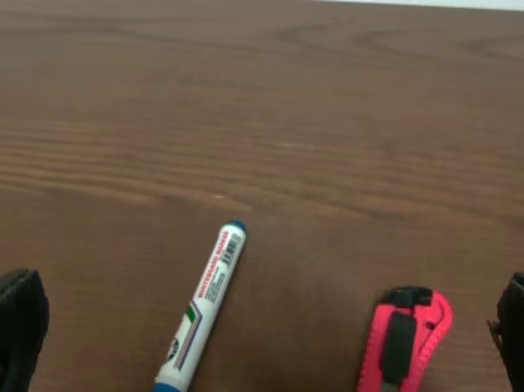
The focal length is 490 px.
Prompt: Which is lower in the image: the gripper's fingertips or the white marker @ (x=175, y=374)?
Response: the white marker @ (x=175, y=374)

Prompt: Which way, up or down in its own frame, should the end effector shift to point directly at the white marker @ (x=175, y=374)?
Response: down

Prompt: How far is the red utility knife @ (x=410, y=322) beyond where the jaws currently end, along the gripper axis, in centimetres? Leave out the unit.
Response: 10.1

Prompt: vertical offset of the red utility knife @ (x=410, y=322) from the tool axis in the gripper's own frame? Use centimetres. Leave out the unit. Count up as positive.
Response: -11.9

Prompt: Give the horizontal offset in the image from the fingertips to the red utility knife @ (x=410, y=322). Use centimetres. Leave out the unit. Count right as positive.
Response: +7.1

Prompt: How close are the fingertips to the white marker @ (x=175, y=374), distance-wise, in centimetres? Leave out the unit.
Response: 14.7

